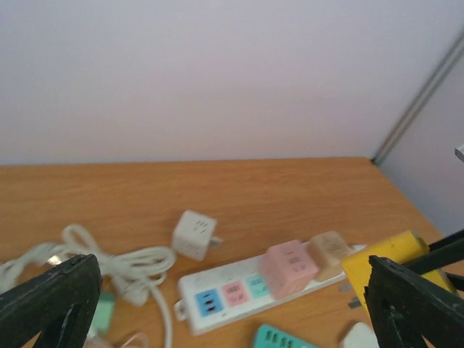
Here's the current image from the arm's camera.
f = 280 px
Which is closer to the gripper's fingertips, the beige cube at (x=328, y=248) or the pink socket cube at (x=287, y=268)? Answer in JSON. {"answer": "pink socket cube"}
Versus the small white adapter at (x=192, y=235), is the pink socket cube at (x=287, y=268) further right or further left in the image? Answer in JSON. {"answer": "right"}
